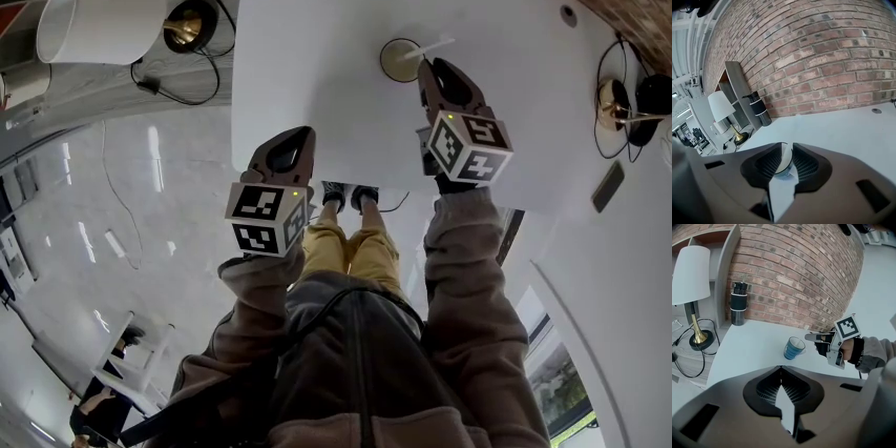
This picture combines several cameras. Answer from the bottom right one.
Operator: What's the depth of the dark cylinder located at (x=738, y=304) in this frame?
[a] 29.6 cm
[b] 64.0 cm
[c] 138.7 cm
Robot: a
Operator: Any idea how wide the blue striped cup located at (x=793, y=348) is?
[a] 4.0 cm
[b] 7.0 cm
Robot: b
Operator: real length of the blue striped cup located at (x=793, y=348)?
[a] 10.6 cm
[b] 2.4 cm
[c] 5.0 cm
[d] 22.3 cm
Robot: a
